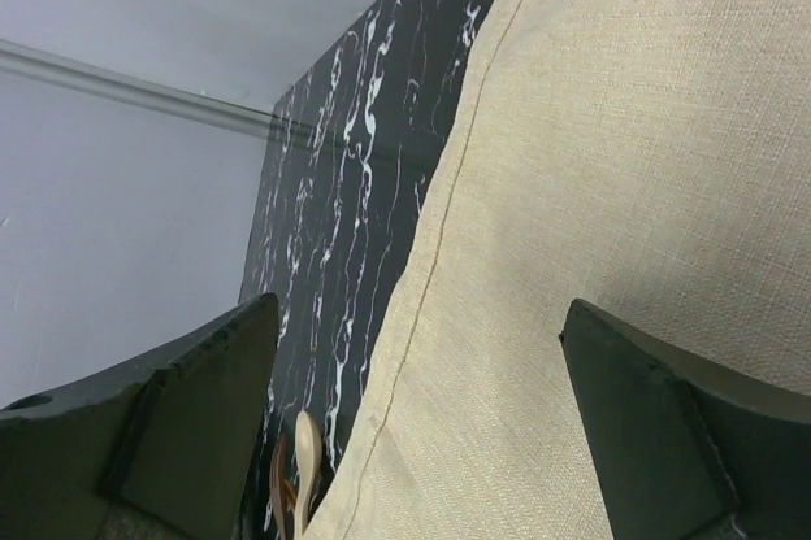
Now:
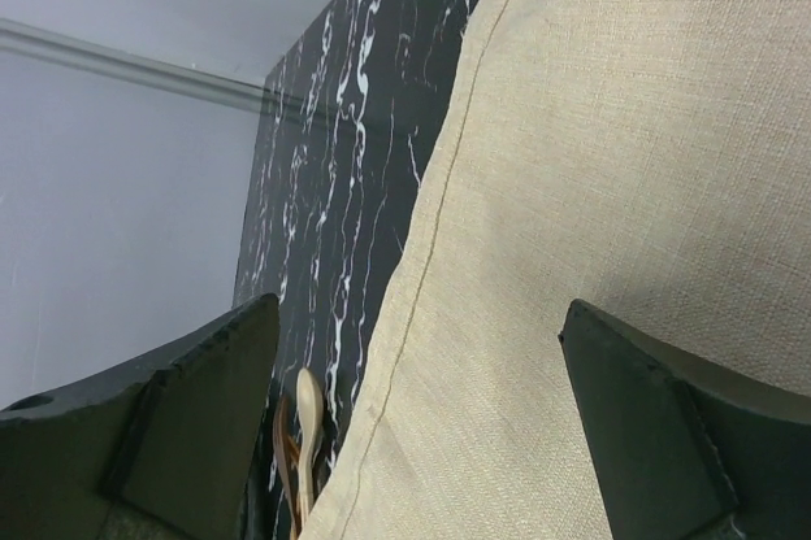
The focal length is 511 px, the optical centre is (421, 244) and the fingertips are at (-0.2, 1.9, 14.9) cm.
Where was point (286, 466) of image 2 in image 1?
[282, 510]
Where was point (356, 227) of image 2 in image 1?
[360, 270]
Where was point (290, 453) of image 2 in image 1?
[286, 497]
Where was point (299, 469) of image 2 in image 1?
[295, 514]
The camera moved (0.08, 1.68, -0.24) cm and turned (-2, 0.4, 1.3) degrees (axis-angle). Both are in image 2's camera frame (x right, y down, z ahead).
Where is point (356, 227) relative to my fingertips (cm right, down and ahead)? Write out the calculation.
Match in image 1: (360, 270)
Lens distortion: small
With the camera's turn undone = (360, 270) rotated by (2, -0.4, -1.3) degrees = (357, 254)
Parallax in y = 254 - 227 = 27 px
Pixels from centre = 254 - 244 = 10 px
Depth = (focal length * move down - pixels from centre * move ahead) / parallax = (511 * 1.68 - 10 * (-0.24)) / 27 = (858.48 - (-2.4)) / 27 = 860.88 / 27 = 31.9 cm
Right of the camera = (x - centre x) * depth / focal length = (356 - 421) * 31.9 / 511 = -4.1 cm
Down from the camera = (y - centre y) * depth / focal length = (227 - 244) * 31.9 / 511 = -1.1 cm
Offset = (right, down, depth) - fingertips = (-4.1, -1.1, 31.9) - (-0.2, 1.9, 14.9) = (-3.9, -3.0, 17.0) cm
Between the fingers? no
